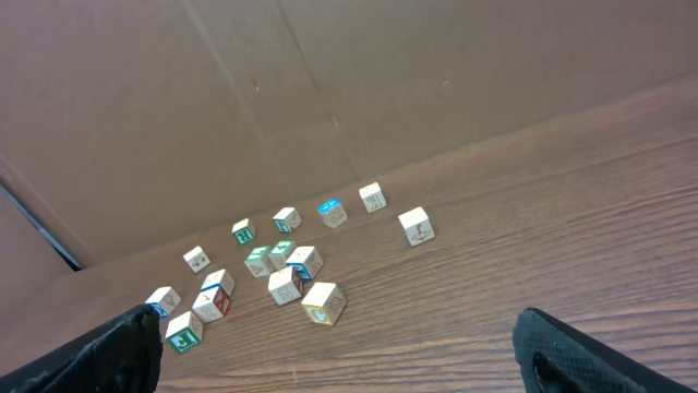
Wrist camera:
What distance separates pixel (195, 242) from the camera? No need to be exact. 73 cm.
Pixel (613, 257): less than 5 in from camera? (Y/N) N.
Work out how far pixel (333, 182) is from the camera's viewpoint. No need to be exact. 67 cm.
